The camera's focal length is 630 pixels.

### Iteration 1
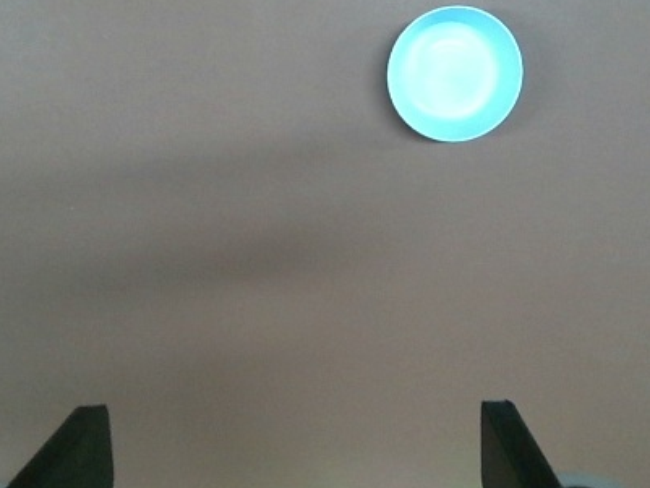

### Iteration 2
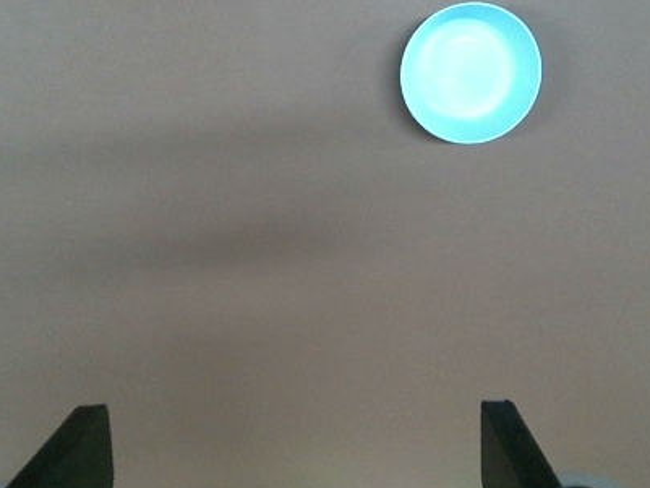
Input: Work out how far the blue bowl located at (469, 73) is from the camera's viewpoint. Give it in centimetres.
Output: It's 56.9 cm away.
